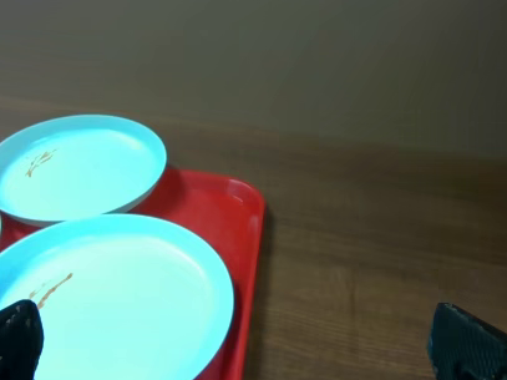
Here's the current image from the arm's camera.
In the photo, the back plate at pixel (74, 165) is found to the left of the gripper.
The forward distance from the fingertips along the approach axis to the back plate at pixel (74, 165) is 33.8 centimetres.
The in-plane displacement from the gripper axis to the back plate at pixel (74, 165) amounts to 18.2 centimetres left and 10.7 centimetres down.
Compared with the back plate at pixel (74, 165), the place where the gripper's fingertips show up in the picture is lower.
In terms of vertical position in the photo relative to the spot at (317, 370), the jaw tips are further up.
